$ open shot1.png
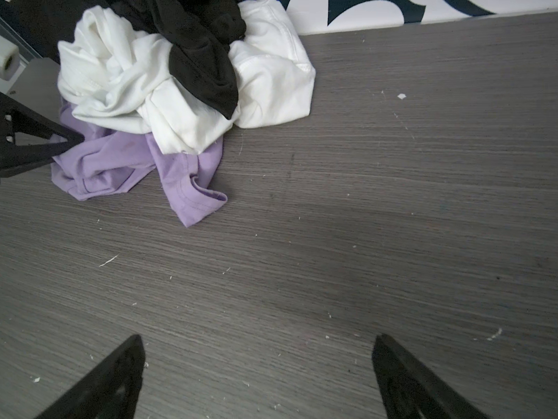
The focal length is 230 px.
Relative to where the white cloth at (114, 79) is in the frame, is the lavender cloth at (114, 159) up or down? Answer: down
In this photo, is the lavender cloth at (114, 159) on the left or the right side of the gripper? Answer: left
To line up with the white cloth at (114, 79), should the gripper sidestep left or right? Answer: left
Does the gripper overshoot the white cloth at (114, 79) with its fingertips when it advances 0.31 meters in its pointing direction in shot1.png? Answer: yes
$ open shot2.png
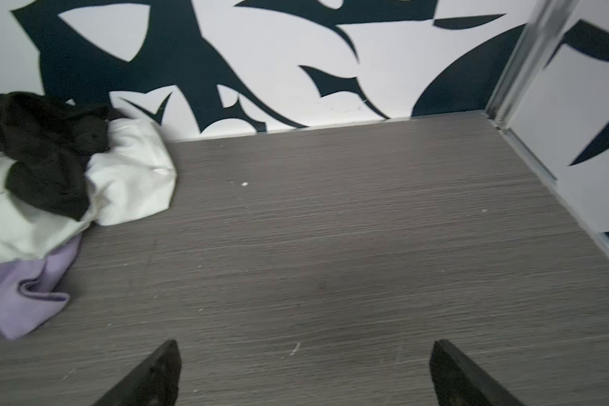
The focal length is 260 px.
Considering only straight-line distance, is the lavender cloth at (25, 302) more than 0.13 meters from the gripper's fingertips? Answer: yes
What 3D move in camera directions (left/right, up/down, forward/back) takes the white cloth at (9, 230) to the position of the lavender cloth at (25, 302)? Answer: right: 0.036 meters / down: 0.059 meters / back: 0.019 meters
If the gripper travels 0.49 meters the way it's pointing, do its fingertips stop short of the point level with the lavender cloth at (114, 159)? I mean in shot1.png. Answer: no
